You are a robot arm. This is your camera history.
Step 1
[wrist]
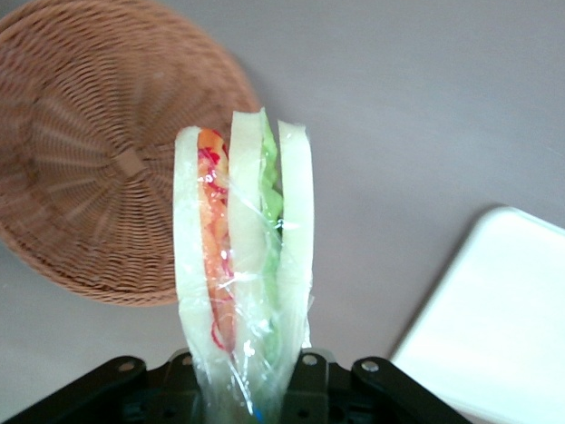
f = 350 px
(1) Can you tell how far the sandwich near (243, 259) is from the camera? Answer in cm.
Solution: 10.8 cm
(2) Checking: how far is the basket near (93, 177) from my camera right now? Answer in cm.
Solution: 37.4 cm
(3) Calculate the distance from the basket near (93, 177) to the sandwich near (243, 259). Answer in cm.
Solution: 32.9 cm
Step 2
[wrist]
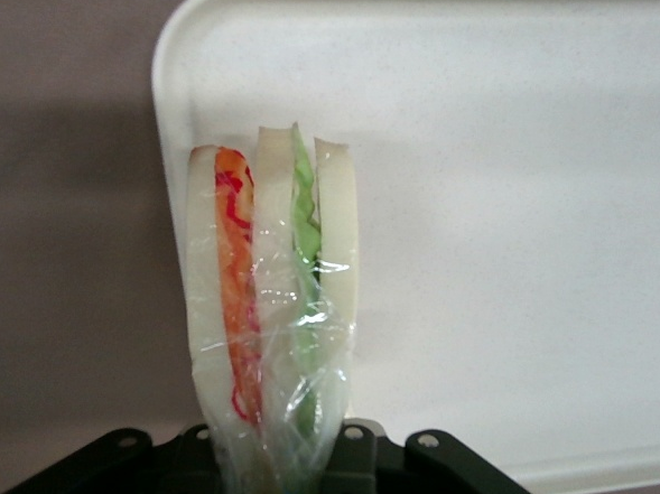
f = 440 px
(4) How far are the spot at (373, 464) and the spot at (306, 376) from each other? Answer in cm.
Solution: 2.5 cm
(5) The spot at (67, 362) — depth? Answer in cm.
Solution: 19.5 cm
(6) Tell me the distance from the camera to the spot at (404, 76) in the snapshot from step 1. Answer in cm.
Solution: 34.8 cm
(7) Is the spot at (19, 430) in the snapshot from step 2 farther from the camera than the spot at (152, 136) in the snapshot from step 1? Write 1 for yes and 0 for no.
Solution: 0
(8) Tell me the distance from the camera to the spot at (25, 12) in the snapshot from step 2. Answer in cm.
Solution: 14.9 cm
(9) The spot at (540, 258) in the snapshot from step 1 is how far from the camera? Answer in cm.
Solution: 40.0 cm
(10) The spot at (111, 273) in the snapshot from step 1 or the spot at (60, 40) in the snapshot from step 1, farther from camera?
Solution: The spot at (111, 273) in the snapshot from step 1
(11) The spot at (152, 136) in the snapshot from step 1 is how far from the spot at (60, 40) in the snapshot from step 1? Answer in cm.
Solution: 11.1 cm
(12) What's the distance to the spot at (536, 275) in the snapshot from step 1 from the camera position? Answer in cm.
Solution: 40.7 cm
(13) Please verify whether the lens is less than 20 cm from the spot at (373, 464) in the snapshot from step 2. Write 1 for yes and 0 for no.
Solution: 1
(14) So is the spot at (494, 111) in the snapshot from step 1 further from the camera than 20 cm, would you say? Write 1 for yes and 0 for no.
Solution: 1
